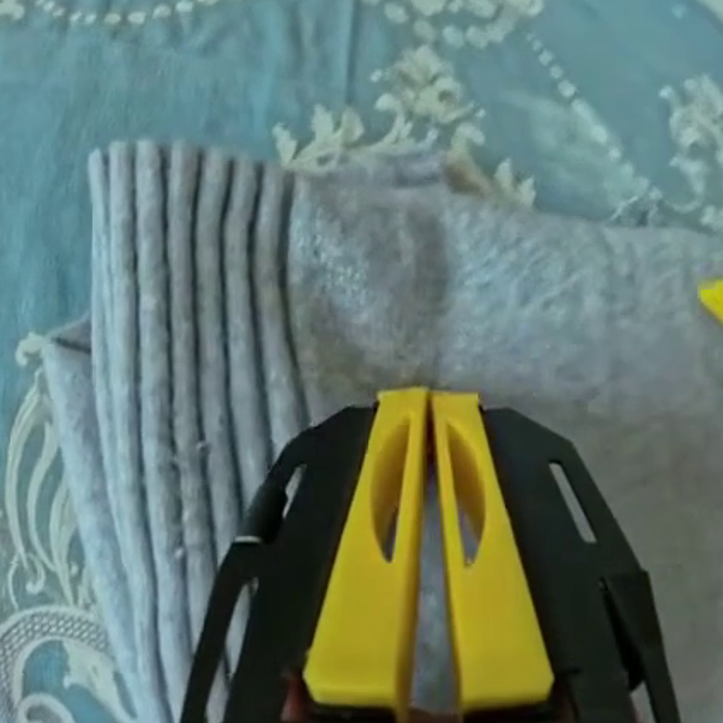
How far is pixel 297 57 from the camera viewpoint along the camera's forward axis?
300 millimetres

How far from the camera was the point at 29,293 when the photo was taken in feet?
0.693

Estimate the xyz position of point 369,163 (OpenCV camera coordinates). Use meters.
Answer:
(0.002, -0.120, 0.280)

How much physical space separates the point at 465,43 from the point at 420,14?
0.046m

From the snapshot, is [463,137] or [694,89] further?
[694,89]

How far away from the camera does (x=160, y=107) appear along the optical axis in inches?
10.23

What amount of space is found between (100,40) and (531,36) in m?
0.373

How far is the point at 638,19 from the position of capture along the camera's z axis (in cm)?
47.7

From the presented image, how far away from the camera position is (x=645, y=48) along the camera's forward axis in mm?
458

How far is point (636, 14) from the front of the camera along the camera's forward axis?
479 millimetres

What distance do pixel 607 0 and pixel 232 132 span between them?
0.530m

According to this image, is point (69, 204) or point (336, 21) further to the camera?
point (336, 21)

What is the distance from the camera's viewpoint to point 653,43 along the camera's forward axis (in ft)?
1.553

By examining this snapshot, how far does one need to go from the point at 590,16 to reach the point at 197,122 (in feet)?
1.509

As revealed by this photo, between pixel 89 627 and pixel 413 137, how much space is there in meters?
0.338

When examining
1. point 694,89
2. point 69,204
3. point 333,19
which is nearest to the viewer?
point 69,204

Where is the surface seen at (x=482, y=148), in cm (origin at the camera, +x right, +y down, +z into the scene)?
(8.4, -15.7, 32.5)

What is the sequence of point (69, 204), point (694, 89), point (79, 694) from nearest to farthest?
point (79, 694), point (69, 204), point (694, 89)

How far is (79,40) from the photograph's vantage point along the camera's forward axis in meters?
0.256

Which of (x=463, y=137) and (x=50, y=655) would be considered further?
(x=463, y=137)

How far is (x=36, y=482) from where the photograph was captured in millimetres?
190

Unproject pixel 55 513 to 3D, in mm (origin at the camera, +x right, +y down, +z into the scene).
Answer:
(-141, 64, 189)

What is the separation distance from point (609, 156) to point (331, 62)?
24.9 cm
